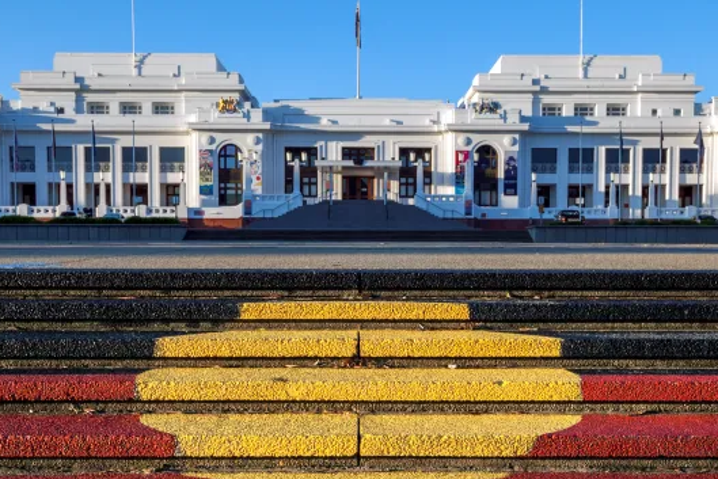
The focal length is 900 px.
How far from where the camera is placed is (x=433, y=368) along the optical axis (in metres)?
4.88

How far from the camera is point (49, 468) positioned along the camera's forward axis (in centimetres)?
380

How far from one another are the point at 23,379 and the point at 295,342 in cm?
141

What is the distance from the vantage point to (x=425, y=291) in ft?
20.5

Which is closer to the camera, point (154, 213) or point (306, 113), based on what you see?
point (154, 213)

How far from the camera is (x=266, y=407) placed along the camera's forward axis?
4.32 metres

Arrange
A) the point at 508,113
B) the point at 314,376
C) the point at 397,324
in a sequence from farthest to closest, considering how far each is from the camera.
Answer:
the point at 508,113 > the point at 397,324 > the point at 314,376

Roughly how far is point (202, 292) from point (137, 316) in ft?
2.41

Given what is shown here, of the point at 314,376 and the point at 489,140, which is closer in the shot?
the point at 314,376

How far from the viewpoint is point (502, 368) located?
4813 millimetres

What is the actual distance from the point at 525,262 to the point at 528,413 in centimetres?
548

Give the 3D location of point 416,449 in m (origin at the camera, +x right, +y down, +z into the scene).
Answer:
(0.25, 0.92, 3.86)

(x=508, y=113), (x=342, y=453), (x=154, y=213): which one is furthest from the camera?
(x=508, y=113)

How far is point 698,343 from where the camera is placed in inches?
190

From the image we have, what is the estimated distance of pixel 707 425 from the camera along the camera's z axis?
4.05m

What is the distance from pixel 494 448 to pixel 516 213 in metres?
39.3

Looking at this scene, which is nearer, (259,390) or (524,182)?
(259,390)

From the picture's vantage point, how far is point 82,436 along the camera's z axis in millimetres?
3797

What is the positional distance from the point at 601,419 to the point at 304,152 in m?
55.0

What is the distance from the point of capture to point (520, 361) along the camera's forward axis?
491 cm

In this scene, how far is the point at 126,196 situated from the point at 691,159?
36.1 meters

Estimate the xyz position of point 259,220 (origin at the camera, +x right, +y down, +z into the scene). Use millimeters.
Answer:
(-4394, -803, 40022)

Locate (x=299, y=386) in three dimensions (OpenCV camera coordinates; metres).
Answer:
(-0.29, 0.73, 4.38)
